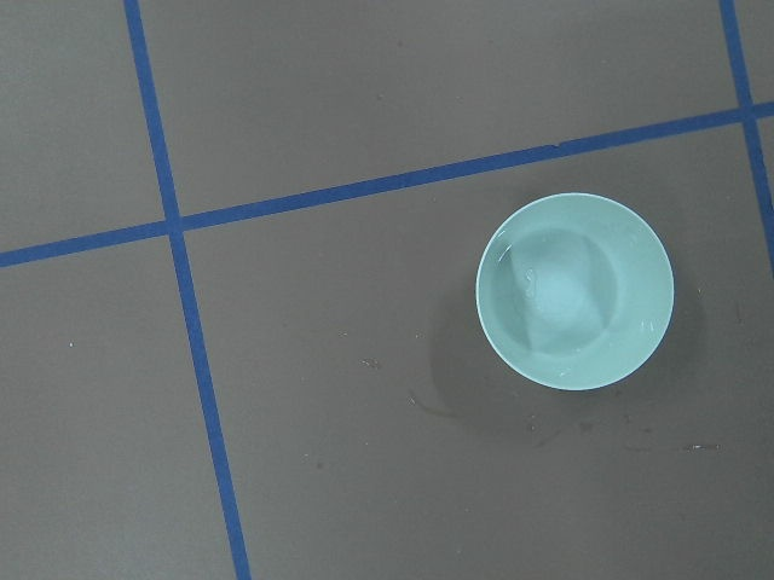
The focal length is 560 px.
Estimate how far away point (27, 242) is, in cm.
39.0
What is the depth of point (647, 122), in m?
0.39
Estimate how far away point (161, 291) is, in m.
0.39
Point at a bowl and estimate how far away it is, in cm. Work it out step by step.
Pixel: (635, 261)
Edges: (475, 291), (674, 291)
Apparent size = 674 − 475 = 199 px
True size ≈ 12.1 cm
Depth = focal length × true size / apparent size = 560 × 12.1 / 199 = 34.1 cm
